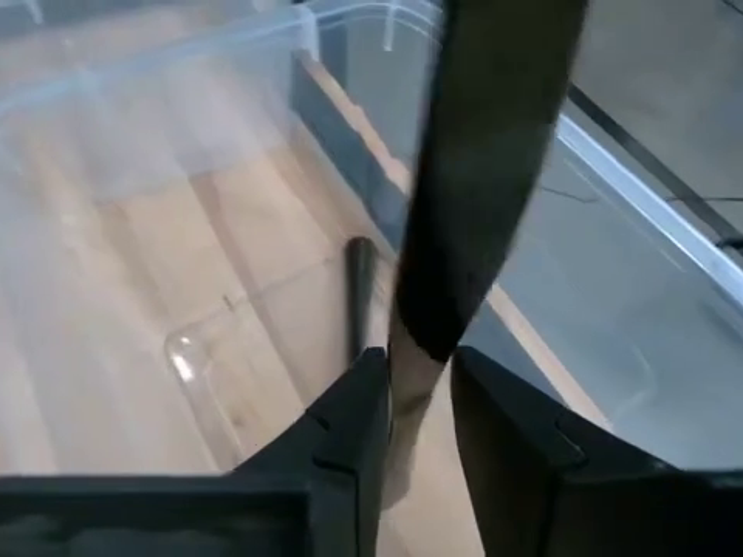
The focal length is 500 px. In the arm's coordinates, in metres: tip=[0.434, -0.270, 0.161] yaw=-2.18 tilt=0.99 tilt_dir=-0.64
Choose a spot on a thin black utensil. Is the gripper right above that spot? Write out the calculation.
Thin black utensil: at (497, 78)
Where the gripper would land: (426, 365)
Offset right in the picture ~ 0.002 m
Offset up in the picture ~ 0.014 m
Picture right, in the arm's axes = (cos(yaw), sin(yaw)) = (cos(-2.18), sin(-2.18)) = (-0.572, -0.820)
Picture up, in the arm's axes = (-sin(yaw), cos(yaw)) = (0.820, -0.572)
Move = offset right * picture right + offset up * picture up = 0.002 * (-0.572, -0.820) + 0.014 * (0.820, -0.572) = (0.010, -0.010) m
Goal = tip + move = (0.434, -0.270) + (0.010, -0.010) = (0.444, -0.280) m
Distance to move = sqrt(0.010**2 + (-0.010)**2) = 0.014 m
Lined up (within 0.02 m)? 0.014 < 0.02, so yes
